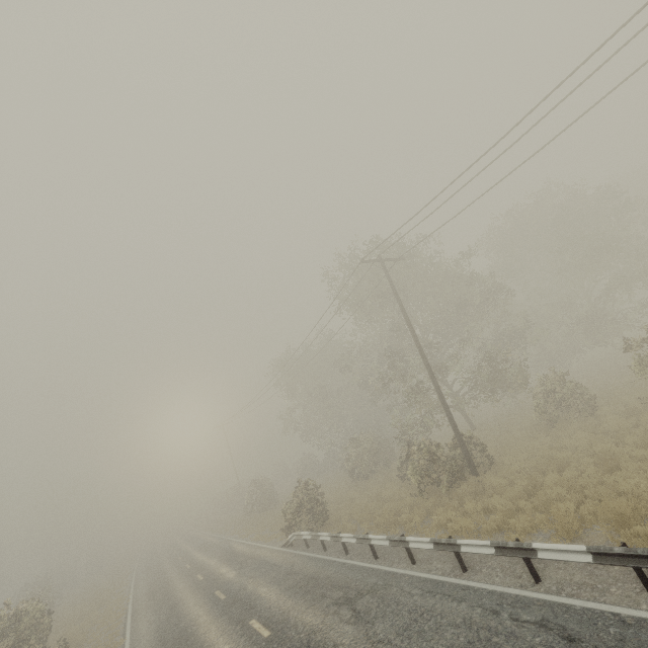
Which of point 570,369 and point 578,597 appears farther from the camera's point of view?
point 570,369

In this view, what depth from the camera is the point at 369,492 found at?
21094mm

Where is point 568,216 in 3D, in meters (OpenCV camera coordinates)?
(19.43, -8.57, 25.75)

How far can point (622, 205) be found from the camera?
2698 cm

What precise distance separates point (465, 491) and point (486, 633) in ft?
26.3

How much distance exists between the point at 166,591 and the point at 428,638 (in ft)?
63.7

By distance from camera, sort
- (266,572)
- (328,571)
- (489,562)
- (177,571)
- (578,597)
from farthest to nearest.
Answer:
1. (177,571)
2. (266,572)
3. (328,571)
4. (489,562)
5. (578,597)

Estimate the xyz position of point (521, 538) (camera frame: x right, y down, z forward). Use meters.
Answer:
(5.43, 5.88, 8.89)

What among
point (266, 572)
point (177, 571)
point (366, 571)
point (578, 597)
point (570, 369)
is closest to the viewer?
point (578, 597)

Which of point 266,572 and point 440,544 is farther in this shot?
point 266,572

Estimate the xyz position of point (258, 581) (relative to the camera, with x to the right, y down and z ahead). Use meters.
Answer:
(-2.79, 11.00, 13.83)

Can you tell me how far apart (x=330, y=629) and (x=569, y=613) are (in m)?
5.52

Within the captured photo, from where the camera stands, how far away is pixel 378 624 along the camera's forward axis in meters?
7.59

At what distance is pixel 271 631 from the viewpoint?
30.7ft

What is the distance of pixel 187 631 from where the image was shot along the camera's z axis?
1209 cm

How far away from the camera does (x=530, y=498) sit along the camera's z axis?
11.1m

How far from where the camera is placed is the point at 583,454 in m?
12.0

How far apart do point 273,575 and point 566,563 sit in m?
11.4

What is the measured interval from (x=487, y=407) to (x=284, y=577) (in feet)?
87.5

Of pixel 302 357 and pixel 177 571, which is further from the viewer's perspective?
pixel 302 357

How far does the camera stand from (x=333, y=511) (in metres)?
20.5

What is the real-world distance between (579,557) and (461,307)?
20315 mm
